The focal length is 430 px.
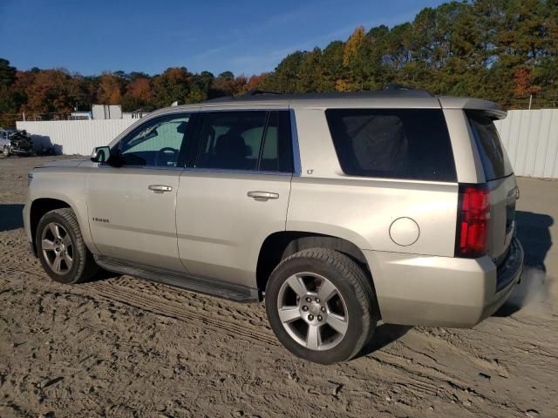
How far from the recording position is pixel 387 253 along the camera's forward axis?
2.81 m

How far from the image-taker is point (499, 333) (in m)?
3.63

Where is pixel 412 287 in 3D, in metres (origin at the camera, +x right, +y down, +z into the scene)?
(0.86, 0.51, 2.78)

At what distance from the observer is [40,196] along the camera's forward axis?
15.1 ft

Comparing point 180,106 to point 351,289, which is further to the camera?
point 180,106

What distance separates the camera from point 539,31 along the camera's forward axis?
102 ft

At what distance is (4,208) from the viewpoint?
9.02m

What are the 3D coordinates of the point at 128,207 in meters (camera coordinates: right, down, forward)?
(-1.36, -0.01, 3.94)

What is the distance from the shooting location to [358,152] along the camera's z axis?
303 centimetres

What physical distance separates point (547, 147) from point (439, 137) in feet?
39.6

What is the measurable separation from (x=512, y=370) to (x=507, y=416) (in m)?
0.58

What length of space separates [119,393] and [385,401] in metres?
1.70

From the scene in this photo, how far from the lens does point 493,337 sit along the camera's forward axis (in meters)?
3.56

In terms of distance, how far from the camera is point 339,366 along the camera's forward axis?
10.3 feet

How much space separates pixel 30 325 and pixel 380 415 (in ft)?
9.77

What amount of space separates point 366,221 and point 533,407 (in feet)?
4.99

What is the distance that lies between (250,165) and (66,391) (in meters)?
2.02

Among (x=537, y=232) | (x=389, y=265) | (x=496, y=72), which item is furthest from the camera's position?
(x=496, y=72)

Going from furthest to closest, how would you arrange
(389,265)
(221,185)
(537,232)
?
(537,232) → (221,185) → (389,265)

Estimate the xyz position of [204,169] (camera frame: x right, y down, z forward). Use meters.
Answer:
(-0.63, -0.33, 3.65)

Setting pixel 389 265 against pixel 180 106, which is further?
pixel 180 106

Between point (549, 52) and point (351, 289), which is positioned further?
point (549, 52)

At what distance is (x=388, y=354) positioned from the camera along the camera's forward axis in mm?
3279
